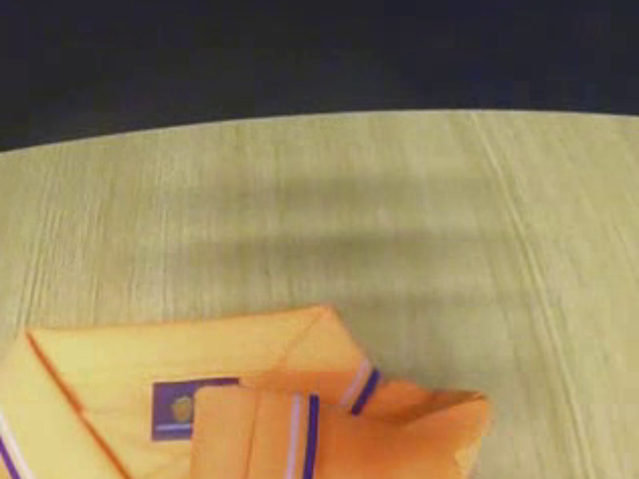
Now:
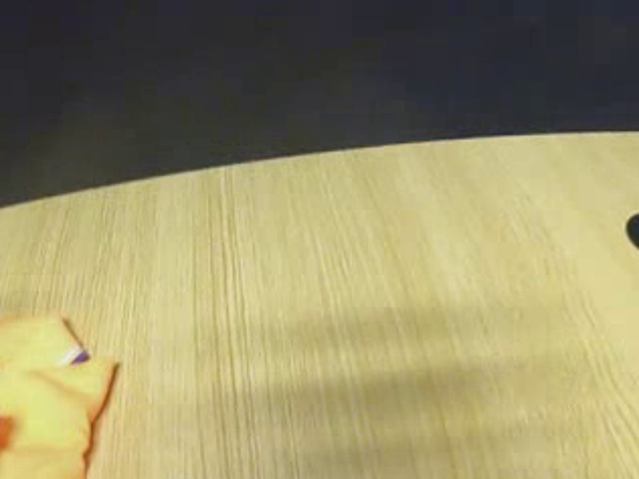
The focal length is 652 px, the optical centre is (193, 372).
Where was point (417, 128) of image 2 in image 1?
out of view
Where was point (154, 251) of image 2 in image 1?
[430, 212]
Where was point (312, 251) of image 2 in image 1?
[626, 242]
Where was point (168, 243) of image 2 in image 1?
[446, 203]
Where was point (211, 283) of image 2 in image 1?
[521, 272]
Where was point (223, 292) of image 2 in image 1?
[539, 286]
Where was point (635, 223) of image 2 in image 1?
out of view
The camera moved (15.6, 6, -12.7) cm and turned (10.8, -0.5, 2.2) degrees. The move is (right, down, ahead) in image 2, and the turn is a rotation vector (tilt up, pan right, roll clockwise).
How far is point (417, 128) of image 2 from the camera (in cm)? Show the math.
Same point in image 1: out of view, so can't triangulate
Estimated depth ≈ 45.9 cm
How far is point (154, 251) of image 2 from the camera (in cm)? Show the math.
Same point in image 1: (430, 212)
Lens distortion: too large to triangulate
Estimated depth ≈ 46.6 cm
